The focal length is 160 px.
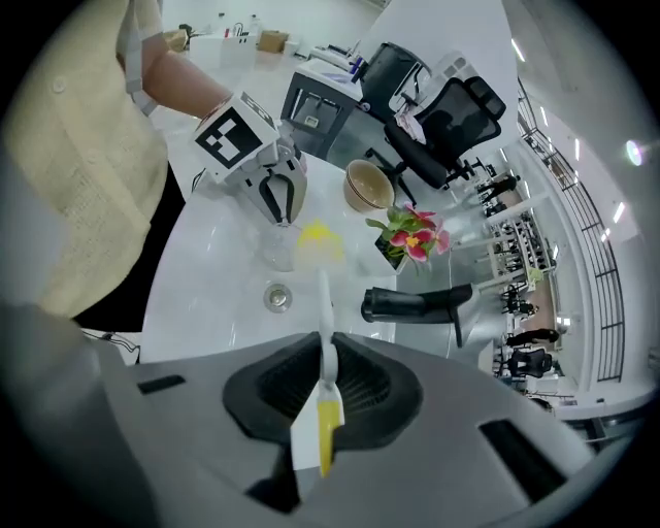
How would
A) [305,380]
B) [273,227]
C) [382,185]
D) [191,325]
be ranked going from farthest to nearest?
[382,185]
[273,227]
[191,325]
[305,380]

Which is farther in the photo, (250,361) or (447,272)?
(447,272)

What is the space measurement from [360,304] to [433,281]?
1.580 m

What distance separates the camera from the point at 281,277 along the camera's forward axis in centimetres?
23.3

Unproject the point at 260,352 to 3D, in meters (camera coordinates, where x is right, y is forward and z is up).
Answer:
(-0.036, 0.071, -0.050)

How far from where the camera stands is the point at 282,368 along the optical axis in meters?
0.061

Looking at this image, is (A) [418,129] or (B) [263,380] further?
(A) [418,129]

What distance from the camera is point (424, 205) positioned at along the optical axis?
153.0 cm

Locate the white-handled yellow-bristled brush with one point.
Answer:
(324, 293)

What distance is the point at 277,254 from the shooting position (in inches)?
9.38

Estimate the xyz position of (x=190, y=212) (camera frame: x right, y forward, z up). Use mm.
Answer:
(-213, 187, 70)

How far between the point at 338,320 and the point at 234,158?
26.6cm

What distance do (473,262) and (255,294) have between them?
2.945 m

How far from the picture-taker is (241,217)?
22.6 centimetres

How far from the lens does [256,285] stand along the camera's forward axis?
0.702 feet

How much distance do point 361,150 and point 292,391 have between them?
5.680 feet

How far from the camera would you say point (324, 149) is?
1009mm

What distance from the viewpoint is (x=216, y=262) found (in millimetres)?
195
